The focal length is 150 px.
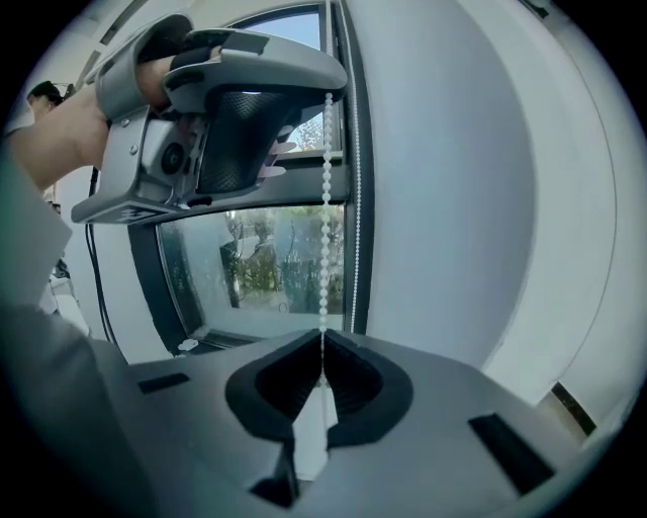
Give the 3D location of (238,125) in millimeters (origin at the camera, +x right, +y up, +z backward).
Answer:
(-54, 82, -70)

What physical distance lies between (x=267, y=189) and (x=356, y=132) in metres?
0.20

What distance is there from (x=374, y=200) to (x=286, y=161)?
185 millimetres

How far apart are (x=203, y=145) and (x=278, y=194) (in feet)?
0.76

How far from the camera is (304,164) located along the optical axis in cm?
27.1

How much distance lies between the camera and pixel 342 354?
8.0 cm

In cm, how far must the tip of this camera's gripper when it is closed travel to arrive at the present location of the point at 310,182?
26.5

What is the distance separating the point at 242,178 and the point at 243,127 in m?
0.03

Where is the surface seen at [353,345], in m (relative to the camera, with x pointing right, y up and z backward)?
(0.017, -0.051, -0.079)

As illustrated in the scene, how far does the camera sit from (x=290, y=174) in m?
0.28

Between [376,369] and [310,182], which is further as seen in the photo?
[310,182]

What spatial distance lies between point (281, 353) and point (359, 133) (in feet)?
0.97

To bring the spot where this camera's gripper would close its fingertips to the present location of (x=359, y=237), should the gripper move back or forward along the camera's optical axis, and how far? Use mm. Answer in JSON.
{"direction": "forward", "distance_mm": 143}

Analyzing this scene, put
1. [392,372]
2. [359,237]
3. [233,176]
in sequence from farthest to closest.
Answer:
1. [359,237]
2. [233,176]
3. [392,372]

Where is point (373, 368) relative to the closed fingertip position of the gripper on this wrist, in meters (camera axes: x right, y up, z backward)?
(0.030, 0.001, 0.047)

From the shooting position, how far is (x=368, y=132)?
0.20 meters

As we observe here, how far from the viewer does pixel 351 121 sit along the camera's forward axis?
0.723ft

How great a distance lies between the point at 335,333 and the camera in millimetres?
96

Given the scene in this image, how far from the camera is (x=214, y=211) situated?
1.074ft

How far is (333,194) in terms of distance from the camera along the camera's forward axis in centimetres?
28.7

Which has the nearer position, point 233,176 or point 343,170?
point 233,176

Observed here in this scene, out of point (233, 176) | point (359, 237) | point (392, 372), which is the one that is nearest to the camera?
point (392, 372)

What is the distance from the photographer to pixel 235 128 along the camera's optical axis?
71 millimetres

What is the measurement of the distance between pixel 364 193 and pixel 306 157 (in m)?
0.13

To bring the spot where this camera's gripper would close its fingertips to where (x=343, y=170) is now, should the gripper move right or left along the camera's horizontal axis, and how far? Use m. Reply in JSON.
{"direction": "right", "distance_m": 0.044}

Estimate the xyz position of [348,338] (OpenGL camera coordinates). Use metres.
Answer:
(0.015, -0.051, -0.088)
